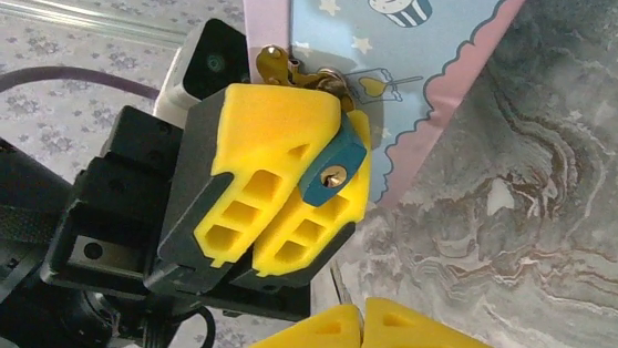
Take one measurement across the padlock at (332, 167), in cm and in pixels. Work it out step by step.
True size ≈ 2.5 cm
Edge pixels: (309, 204), (356, 132)
Size in the image = √((356 − 309)² + (204 − 132)²) = 86 px
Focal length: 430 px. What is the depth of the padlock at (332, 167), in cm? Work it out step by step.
Distance from the camera = focal length × true size / size in the image = 430 × 2.5 / 86 = 12.5 cm
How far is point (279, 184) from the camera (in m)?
0.13
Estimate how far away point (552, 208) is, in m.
0.18
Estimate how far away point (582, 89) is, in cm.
17.0
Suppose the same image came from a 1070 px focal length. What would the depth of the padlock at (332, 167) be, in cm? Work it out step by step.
Distance from the camera = focal length × true size / size in the image = 1070 × 2.5 / 86 = 31.1 cm
